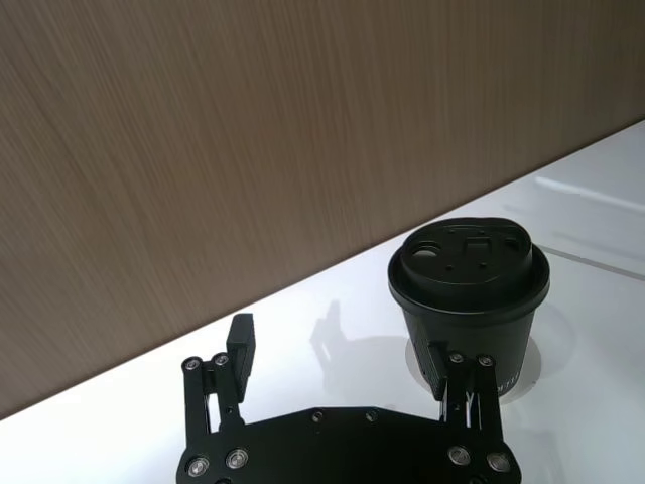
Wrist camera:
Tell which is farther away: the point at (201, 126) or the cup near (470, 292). The point at (201, 126).
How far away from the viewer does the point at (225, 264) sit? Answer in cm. Roughly 38.5 cm.
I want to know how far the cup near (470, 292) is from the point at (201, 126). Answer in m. Roughly 0.244 m.
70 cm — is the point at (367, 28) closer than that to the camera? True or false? True.
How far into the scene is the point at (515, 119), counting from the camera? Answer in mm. Roughly 469 mm.
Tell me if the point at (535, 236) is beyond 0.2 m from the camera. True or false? True.
